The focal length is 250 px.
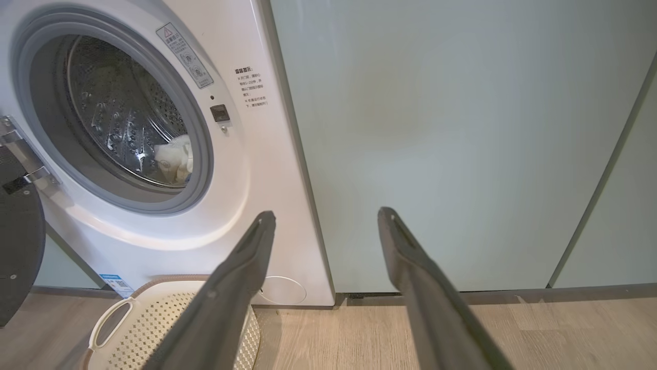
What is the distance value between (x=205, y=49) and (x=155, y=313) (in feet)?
1.958

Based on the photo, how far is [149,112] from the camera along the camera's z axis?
2.277ft

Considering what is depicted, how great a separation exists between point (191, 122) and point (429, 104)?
32.9 centimetres

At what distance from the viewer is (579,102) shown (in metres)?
0.288

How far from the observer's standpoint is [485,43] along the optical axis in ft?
0.871

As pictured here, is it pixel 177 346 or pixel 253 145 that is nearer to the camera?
pixel 177 346

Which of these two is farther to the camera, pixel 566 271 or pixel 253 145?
pixel 566 271

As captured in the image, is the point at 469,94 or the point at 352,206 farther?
the point at 352,206

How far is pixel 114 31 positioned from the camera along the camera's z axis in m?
0.301

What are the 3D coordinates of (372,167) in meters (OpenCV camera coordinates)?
(0.065, -0.024, 0.361)

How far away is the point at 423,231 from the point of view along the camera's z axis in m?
0.419

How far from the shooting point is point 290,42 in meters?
0.281

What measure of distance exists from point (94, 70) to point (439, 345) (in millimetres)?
785

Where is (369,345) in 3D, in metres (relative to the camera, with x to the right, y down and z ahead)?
(0.089, 0.334, 0.514)

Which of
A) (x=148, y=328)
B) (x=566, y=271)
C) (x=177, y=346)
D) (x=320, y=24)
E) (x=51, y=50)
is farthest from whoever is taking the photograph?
(x=148, y=328)

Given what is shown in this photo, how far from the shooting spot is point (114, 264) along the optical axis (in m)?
0.583

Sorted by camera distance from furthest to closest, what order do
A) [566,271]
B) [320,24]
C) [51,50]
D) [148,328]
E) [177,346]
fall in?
[148,328] > [566,271] > [51,50] > [320,24] > [177,346]

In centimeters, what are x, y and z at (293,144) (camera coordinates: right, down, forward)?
(-4.7, -5.6, 35.4)

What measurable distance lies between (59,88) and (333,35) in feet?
1.613

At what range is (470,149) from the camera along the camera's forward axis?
1.091ft

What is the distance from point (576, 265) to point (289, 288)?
21.63 inches

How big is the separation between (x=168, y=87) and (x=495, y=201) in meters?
0.497

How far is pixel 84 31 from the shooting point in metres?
0.305
